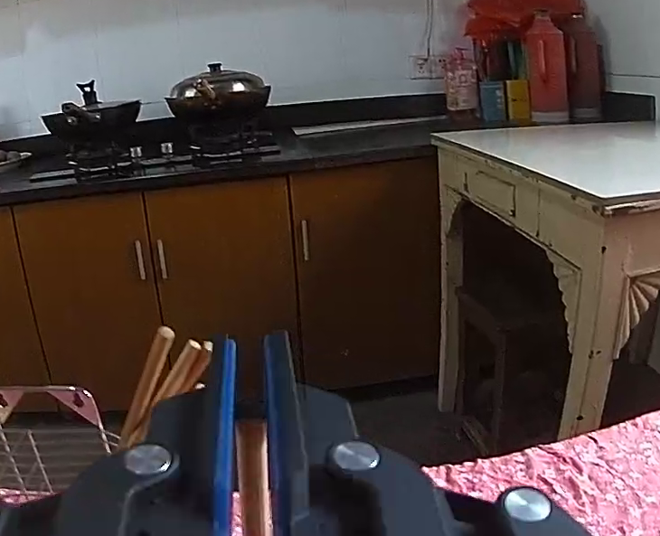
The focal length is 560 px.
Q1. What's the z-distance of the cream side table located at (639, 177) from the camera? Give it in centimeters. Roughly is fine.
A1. 73 centimeters

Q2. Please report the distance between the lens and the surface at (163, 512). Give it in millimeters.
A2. 72 millimeters

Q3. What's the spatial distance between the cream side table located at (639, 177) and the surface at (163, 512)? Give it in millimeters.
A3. 833 millimeters

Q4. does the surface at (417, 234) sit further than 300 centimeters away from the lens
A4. no

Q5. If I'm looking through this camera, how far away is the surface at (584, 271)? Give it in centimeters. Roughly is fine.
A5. 72 centimeters

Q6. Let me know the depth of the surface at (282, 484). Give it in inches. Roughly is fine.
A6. 3 inches

